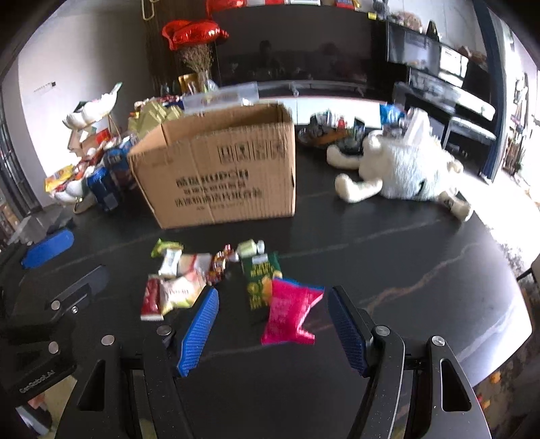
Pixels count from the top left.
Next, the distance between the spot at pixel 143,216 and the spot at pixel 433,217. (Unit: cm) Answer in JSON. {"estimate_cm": 57.5}
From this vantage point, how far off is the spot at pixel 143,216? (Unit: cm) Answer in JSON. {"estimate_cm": 36.7}
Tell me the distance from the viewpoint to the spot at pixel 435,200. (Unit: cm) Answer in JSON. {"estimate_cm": 34.2}
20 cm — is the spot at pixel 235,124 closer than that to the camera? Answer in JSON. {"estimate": false}
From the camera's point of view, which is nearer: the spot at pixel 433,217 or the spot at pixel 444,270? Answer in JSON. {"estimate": "spot at pixel 444,270"}
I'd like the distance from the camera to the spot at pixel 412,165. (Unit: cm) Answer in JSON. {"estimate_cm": 29.7}
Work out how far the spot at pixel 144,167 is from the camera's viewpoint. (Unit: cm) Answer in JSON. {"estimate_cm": 23.5}
